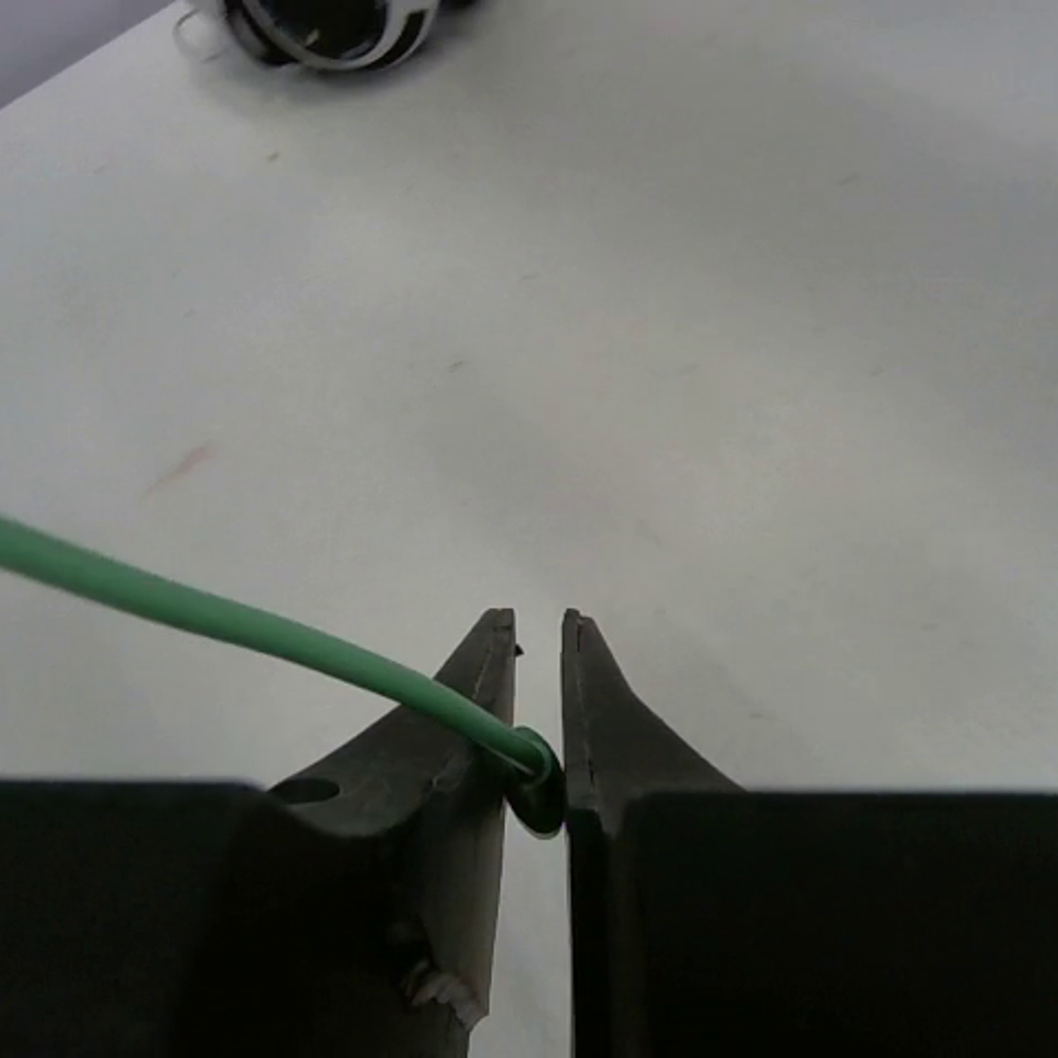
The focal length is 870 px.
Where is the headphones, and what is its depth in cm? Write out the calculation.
Position in the image: (281, 42)
Edge pixels: (232, 36), (426, 36)
Size in pixels = 426 - 232 = 194 px
Real size: about 9.2 cm
Distance from the camera = focal length * real size / size in pixels = 870 * 9.2 / 194 = 41.3 cm
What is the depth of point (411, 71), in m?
0.439
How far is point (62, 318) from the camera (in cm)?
40.6
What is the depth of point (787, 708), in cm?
21.2
